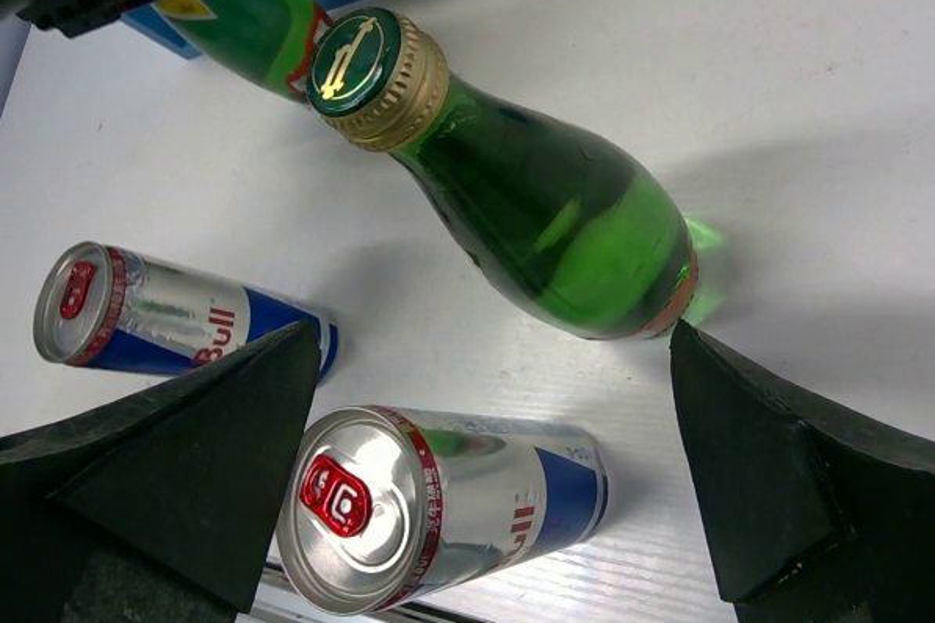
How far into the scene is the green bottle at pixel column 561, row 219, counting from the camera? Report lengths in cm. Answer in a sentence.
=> Measured from the camera, the green bottle at pixel column 561, row 219 is 16.8 centimeters away.
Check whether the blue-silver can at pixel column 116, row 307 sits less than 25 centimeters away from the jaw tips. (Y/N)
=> Y
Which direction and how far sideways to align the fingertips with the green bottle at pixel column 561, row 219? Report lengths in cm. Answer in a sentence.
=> The lateral move that lines the hand up with the green bottle at pixel column 561, row 219 is 1.8 centimeters to the right.
